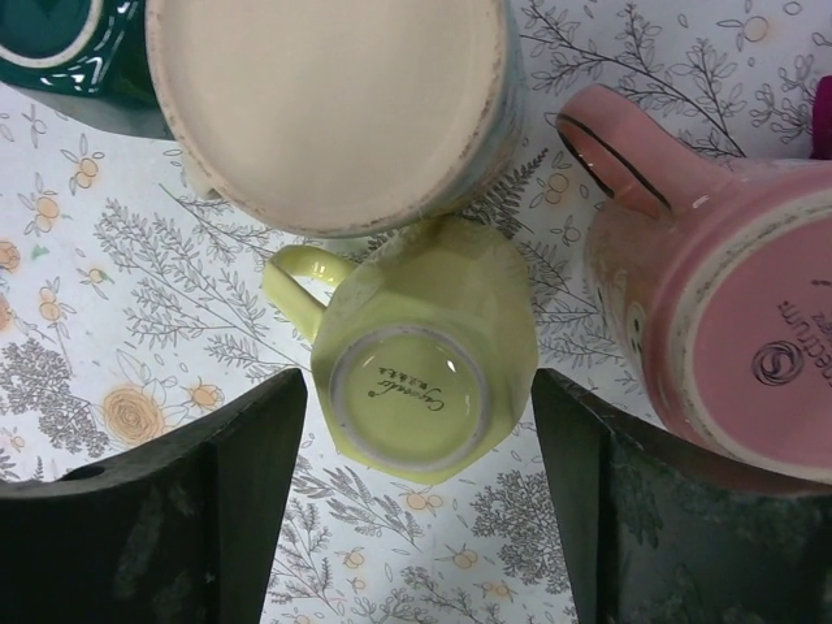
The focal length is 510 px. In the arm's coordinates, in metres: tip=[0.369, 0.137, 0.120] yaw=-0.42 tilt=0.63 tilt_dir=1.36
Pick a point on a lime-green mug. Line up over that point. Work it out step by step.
Lime-green mug: pixel (416, 378)
Spot straight below the gripper: (415, 383)
Error right in the picture ~ 0.001 m
Error up in the picture ~ 0.002 m
Picture right, in the arm's axes = (cos(yaw), sin(yaw)) = (cos(-0.42), sin(-0.42)) = (0.913, -0.408)
Picture up, in the arm's axes = (-sin(yaw), cos(yaw)) = (0.408, 0.913)
Move = error right * picture right + error up * picture up = 0.001 * (0.913, -0.408) + 0.002 * (0.408, 0.913) = (0.002, 0.001) m
Goal = tip + move = (0.369, 0.137) + (0.002, 0.001) = (0.371, 0.138) m
Length of the move = sqrt(0.002**2 + 0.001**2) = 0.002 m
Lined up before moving (within 0.02 m)? 0.002 < 0.02, so yes
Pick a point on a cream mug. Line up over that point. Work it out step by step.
Cream mug: pixel (330, 104)
Spot straight below the gripper: (415, 383)
Error right in the picture ~ -0.010 m
Error up in the picture ~ 0.072 m
Picture right, in the arm's axes = (cos(yaw), sin(yaw)) = (cos(-0.42), sin(-0.42)) = (0.913, -0.408)
Picture up, in the arm's axes = (-sin(yaw), cos(yaw)) = (0.408, 0.913)
Move = error right * picture right + error up * picture up = -0.010 * (0.913, -0.408) + 0.072 * (0.408, 0.913) = (0.020, 0.070) m
Goal = tip + move = (0.369, 0.137) + (0.020, 0.070) = (0.389, 0.207) m
Length of the move = sqrt(0.020**2 + 0.070**2) = 0.073 m
Lined up before moving (within 0.02 m)? 0.073 >= 0.02, so no
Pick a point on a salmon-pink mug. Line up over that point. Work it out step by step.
Salmon-pink mug: pixel (728, 337)
Spot straight below the gripper: (415, 383)
Error right in the picture ~ 0.081 m
Error up in the picture ~ 0.019 m
Picture right, in the arm's axes = (cos(yaw), sin(yaw)) = (cos(-0.42), sin(-0.42)) = (0.913, -0.408)
Picture up, in the arm's axes = (-sin(yaw), cos(yaw)) = (0.408, 0.913)
Move = error right * picture right + error up * picture up = 0.081 * (0.913, -0.408) + 0.019 * (0.408, 0.913) = (0.082, -0.016) m
Goal = tip + move = (0.369, 0.137) + (0.082, -0.016) = (0.451, 0.121) m
Length of the move = sqrt(0.082**2 + (-0.016)**2) = 0.084 m
Lined up before moving (within 0.02 m)? 0.084 >= 0.02, so no
